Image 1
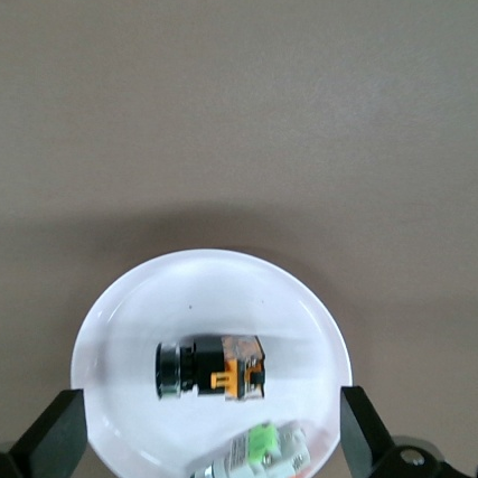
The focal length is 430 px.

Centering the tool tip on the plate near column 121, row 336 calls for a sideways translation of 2.8 inches left.
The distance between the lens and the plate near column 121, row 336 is 11.7 inches.
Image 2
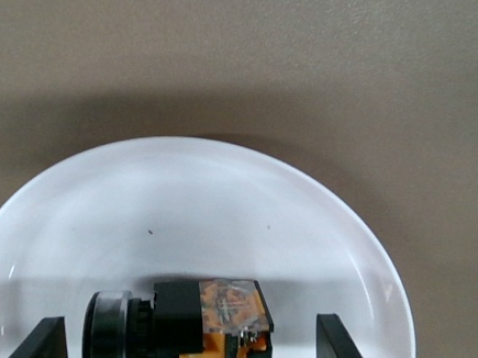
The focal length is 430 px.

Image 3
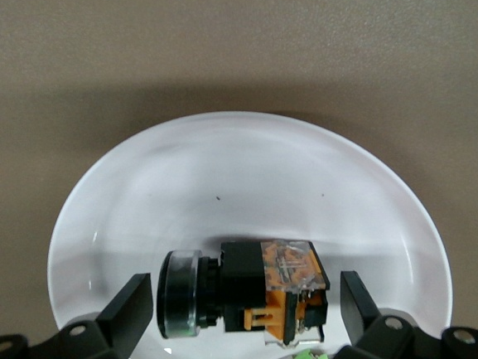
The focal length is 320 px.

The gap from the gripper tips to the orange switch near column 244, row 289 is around 1.5 inches.
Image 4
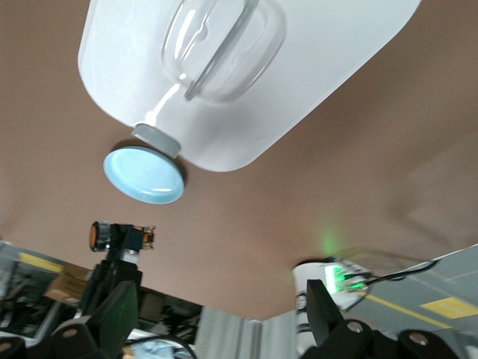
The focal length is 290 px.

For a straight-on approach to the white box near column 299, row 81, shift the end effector 2.9 inches right and 5.7 inches up.
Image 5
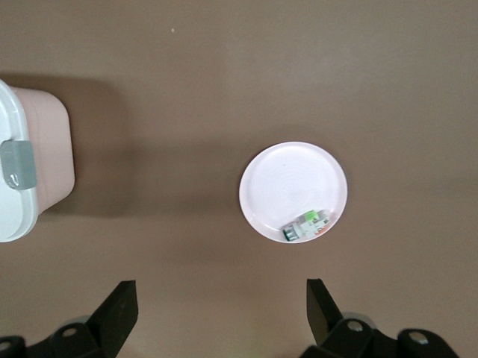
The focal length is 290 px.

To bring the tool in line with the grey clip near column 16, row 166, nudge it left.
